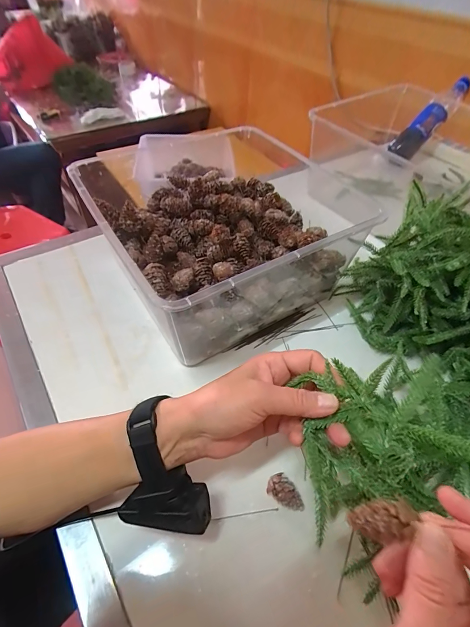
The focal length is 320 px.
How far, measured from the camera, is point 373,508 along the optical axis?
7.08 inches

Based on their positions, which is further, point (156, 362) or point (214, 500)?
point (156, 362)

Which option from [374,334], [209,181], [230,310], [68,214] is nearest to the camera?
[230,310]

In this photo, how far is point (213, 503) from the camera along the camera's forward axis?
0.302m

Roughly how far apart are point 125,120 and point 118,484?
164.8 centimetres

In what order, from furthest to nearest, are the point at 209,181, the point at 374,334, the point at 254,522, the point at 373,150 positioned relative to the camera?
1. the point at 373,150
2. the point at 209,181
3. the point at 374,334
4. the point at 254,522

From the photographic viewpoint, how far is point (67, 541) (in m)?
0.278

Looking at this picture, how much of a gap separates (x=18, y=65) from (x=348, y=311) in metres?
1.881

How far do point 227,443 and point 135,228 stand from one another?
290 mm

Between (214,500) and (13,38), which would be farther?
(13,38)

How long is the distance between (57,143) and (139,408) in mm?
1520

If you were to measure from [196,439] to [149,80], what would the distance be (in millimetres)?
2729

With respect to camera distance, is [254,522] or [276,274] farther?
[276,274]

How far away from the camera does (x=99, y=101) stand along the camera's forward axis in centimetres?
145.9

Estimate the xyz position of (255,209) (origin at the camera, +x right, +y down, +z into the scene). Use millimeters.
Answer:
(28, -146, 446)

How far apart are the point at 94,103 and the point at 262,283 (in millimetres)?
1561

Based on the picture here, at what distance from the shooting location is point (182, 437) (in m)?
0.245

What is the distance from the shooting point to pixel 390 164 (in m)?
0.733

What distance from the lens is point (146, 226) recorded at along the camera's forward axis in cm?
41.6

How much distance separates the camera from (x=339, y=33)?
0.876 metres

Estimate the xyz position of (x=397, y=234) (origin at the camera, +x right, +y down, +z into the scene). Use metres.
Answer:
(0.196, -0.095, 0.383)

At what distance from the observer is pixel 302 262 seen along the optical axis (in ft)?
1.281

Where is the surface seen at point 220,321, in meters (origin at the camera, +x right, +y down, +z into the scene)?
(-0.016, 0.008, 0.349)
